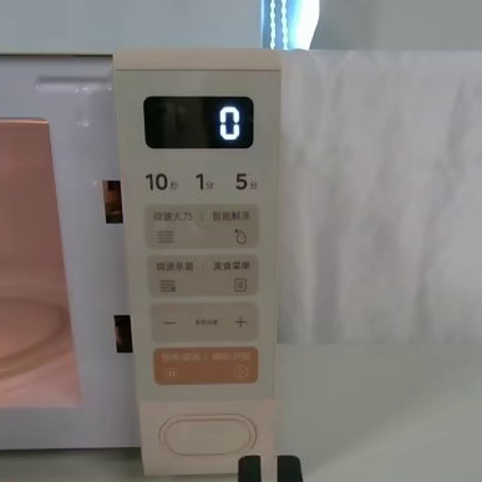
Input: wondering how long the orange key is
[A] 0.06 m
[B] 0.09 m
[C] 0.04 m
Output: A
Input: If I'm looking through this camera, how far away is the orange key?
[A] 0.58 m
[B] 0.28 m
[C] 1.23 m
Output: B
